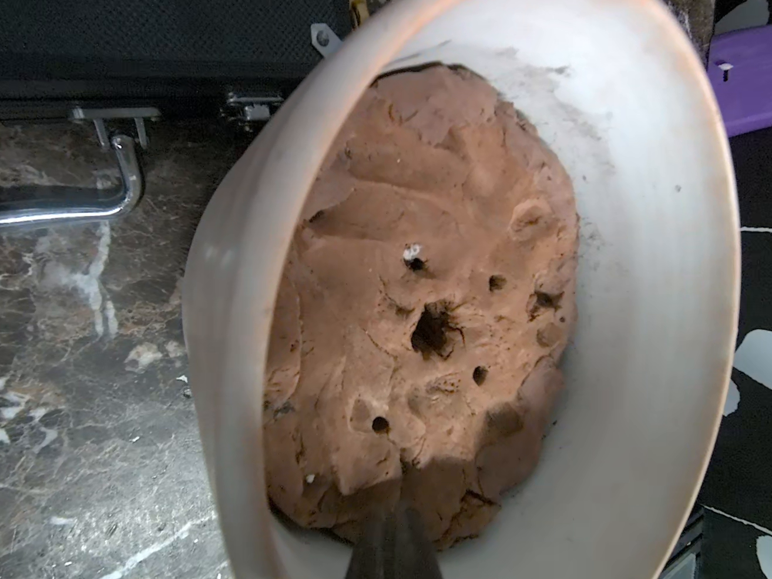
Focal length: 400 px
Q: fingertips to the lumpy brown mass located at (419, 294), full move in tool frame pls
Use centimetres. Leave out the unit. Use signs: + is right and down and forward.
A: [0.8, -3.5, 4.7]
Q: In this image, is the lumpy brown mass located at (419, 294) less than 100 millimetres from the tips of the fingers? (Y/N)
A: Y
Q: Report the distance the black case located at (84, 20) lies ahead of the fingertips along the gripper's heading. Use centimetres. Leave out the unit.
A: 9.9
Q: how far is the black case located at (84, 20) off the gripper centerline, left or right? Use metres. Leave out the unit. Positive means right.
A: -0.106
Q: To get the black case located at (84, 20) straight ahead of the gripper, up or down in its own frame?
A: up
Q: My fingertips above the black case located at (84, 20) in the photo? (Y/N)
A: N
